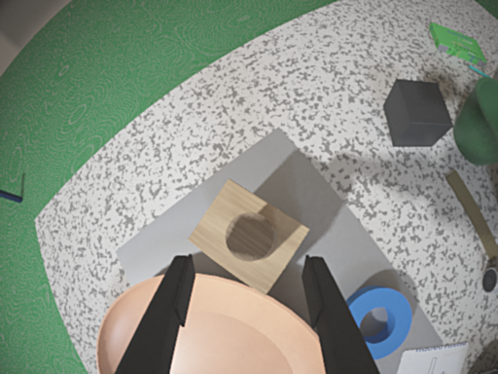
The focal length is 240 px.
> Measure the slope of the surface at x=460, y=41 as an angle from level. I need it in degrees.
0
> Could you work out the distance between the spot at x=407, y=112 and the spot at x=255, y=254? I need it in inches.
7
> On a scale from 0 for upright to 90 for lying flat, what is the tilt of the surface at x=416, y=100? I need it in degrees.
90
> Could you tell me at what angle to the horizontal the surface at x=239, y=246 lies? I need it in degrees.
0
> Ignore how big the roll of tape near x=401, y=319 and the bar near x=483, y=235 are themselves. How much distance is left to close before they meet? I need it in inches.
4
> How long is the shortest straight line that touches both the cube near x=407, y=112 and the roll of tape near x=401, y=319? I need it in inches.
5
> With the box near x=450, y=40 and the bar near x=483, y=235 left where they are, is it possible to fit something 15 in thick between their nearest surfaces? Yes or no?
No
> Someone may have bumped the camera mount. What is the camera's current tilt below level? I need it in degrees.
71
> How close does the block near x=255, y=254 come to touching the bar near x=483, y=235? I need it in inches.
6
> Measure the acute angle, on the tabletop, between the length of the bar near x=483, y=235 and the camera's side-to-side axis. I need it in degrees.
59
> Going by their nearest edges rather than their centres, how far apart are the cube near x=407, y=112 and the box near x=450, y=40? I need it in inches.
5
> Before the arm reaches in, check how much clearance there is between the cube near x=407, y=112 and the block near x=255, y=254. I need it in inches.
5
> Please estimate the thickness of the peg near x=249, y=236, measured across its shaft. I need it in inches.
1
